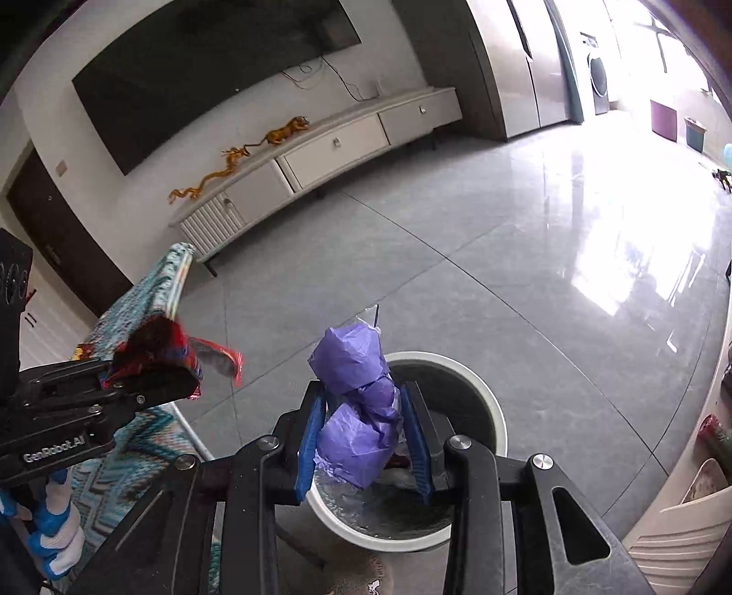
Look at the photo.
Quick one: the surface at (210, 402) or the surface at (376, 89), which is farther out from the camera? surface at (376, 89)
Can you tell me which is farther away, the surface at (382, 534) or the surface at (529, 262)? surface at (529, 262)
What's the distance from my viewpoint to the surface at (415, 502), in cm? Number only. 37.5
